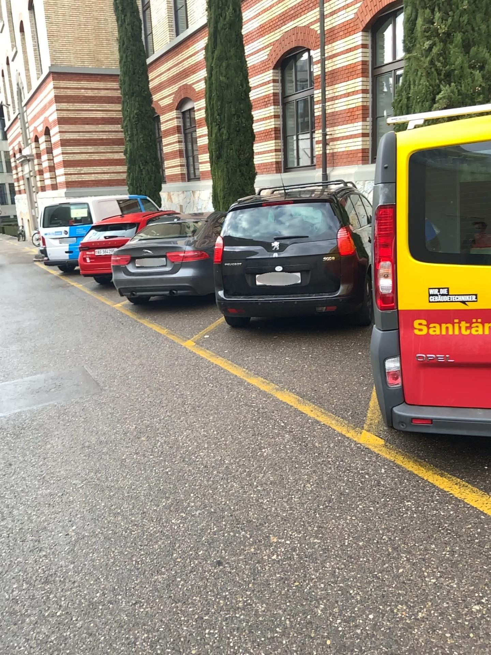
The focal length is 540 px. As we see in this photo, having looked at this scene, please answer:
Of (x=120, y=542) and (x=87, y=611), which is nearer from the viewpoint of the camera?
(x=87, y=611)

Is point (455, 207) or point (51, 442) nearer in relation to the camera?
point (455, 207)

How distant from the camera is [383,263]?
2943 mm

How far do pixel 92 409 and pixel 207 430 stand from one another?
1055mm

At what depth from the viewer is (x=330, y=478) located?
3.05 meters

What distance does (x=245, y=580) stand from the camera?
7.60ft

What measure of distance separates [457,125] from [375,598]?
7.47ft

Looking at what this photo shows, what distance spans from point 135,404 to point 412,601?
2.75m

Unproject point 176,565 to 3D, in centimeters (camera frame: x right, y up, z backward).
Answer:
(-31, -110, -245)

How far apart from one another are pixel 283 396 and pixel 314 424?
582 millimetres

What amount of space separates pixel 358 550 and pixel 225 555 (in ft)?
1.97

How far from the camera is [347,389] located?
4371 millimetres

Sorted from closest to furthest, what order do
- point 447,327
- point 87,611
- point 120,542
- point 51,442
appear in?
point 87,611
point 120,542
point 447,327
point 51,442

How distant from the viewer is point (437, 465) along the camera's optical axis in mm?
3070

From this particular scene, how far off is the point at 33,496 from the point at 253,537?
1366 millimetres

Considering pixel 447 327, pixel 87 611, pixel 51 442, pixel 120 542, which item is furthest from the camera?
pixel 51 442

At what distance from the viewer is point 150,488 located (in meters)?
3.12

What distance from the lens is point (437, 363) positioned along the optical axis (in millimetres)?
2906

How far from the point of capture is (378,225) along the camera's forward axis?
292cm

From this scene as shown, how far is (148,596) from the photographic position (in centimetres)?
228

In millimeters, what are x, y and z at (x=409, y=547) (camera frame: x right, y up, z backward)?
(732, -1009, -2418)

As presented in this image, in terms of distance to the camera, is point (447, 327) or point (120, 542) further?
point (447, 327)

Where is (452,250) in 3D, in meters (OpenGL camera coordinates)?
(1.06, 0.35, -2.77)
